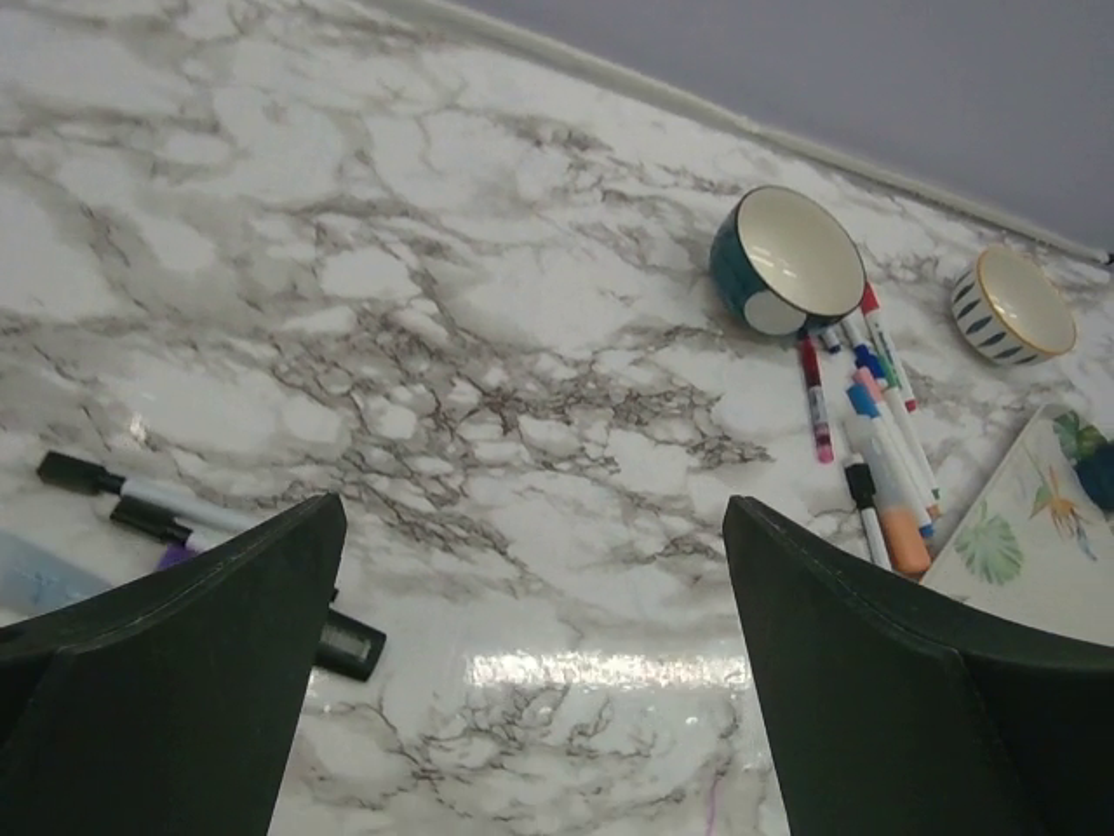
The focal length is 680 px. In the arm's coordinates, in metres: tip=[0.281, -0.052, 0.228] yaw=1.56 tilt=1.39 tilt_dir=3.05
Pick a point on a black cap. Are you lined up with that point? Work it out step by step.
Black cap: pixel (63, 471)
Where the gripper would land if lowered vertically: (381, 665)
Offset right in the picture ≈ -0.150 m
Offset up in the picture ≈ 0.071 m
Picture right, in the arm's axes = (cos(yaw), sin(yaw)) = (cos(1.56), sin(1.56)) = (0.011, 1.000)
Picture up, in the arm's axes = (-sin(yaw), cos(yaw)) = (-1.000, 0.011)
Move = offset right × picture right + offset up × picture up = -0.150 × (0.011, 1.000) + 0.071 × (-1.000, 0.011) = (-0.073, -0.149) m
Target = tip + move = (0.281, -0.052) + (-0.073, -0.149) = (0.208, -0.201) m
Length of the move = √((-0.073)² + (-0.149)²) = 0.166 m
Lined up (within 0.02 m)? 0.166 ≥ 0.02, so no
